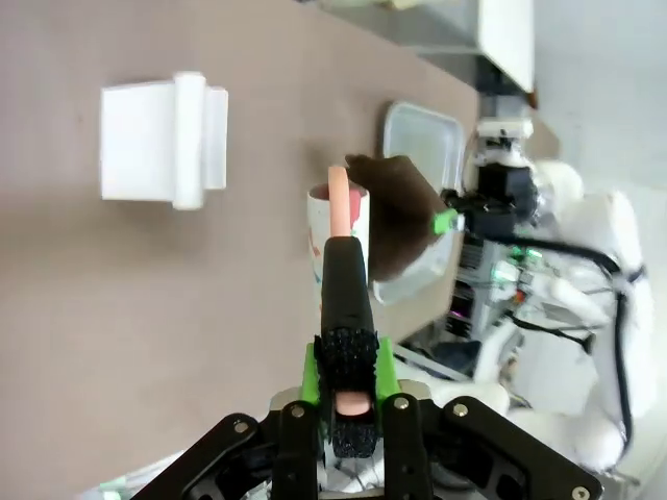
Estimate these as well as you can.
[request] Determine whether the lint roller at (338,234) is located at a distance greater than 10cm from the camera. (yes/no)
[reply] Yes.
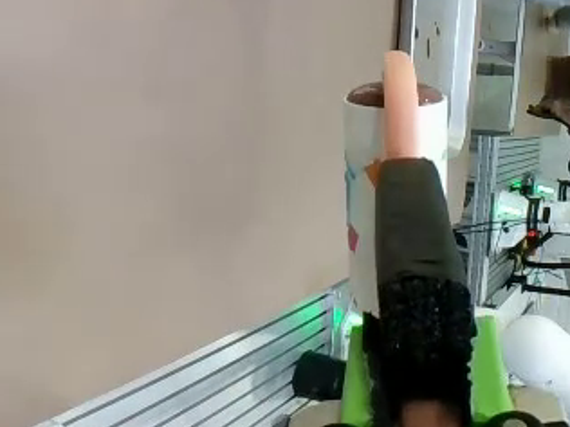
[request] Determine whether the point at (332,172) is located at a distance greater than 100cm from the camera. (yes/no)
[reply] No.
